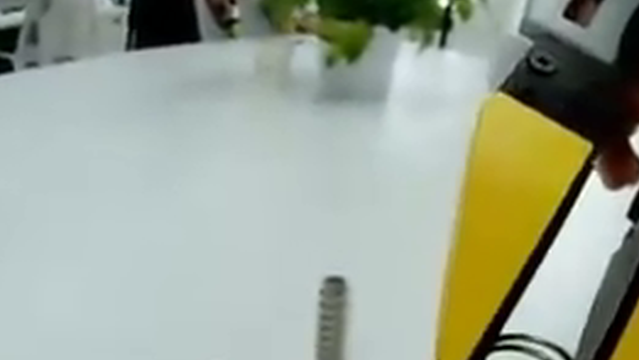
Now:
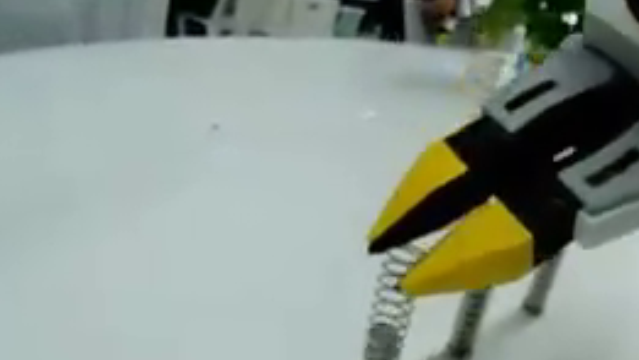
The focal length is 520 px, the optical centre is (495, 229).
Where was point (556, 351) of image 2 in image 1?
out of view
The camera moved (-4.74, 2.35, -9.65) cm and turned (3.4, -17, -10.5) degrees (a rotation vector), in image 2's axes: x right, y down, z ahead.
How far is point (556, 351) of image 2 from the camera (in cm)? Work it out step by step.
In image 1: out of view, so can't triangulate
Depth by eye ≈ 31.7 cm
